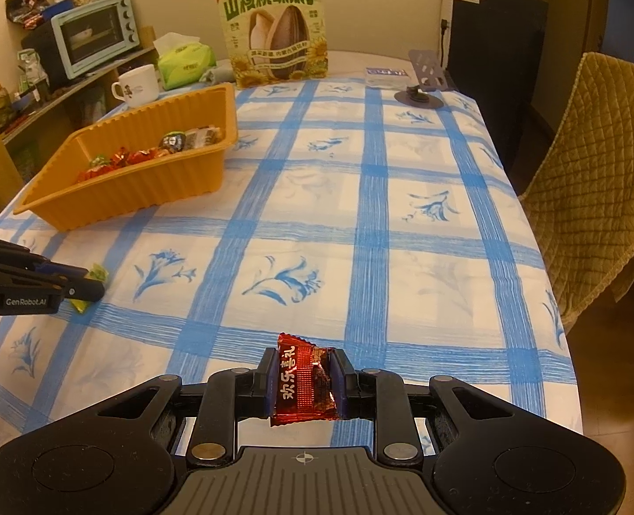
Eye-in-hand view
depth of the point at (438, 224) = 29.2 cm.
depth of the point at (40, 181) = 29.2 cm.
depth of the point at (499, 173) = 36.1 cm.
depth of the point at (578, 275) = 58.2 cm.
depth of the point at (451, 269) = 25.3 cm.
